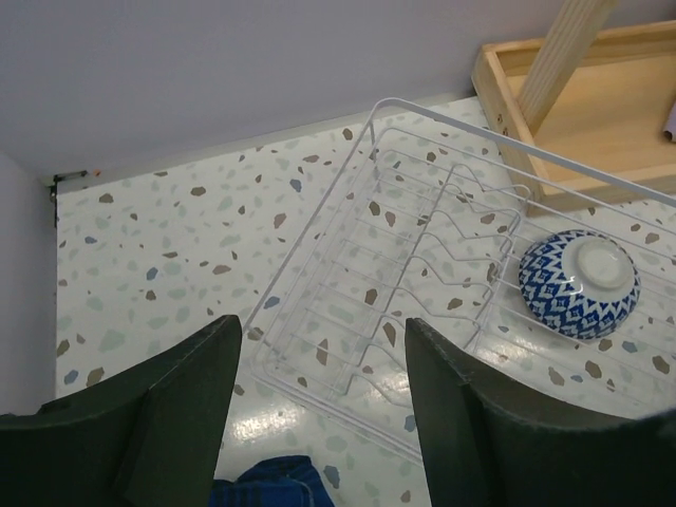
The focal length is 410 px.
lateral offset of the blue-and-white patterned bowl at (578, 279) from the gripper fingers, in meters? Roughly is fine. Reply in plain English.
To be in line with the blue-and-white patterned bowl at (578, 279), the fingertips should slide 0.23 meters to the right.
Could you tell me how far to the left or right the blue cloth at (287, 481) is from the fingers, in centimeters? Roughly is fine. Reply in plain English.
The lateral move that lines the hand up with the blue cloth at (287, 481) is 4 centimeters to the left.
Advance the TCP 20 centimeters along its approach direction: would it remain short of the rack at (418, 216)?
Yes
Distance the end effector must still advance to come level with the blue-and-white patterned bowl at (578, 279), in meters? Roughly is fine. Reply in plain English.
The blue-and-white patterned bowl at (578, 279) lies ahead of the gripper tips, along the gripper axis, by 0.16 meters.
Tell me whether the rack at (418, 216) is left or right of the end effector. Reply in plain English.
For alignment with the rack at (418, 216), the direction of travel is right.
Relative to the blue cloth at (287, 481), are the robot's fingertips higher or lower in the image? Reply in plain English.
In the image, the robot's fingertips appear higher than the blue cloth at (287, 481).
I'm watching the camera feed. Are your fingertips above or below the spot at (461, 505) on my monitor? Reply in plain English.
In the image, the fingertips are above the spot at (461, 505).
